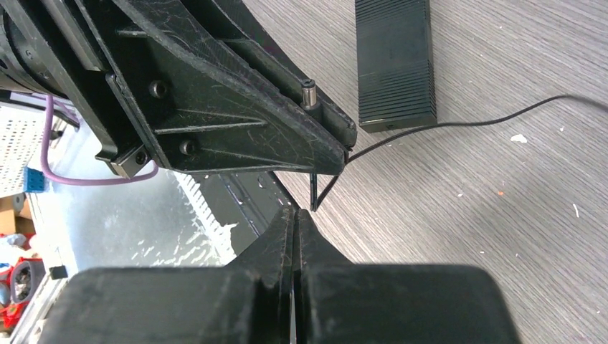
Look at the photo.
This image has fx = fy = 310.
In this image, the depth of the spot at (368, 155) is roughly 31.2 cm.
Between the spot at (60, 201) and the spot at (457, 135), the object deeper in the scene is the spot at (60, 201).
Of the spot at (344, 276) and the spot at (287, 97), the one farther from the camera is the spot at (287, 97).
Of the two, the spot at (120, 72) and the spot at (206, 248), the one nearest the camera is the spot at (120, 72).
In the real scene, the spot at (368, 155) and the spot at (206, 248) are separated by 25.2 cm, point to point.
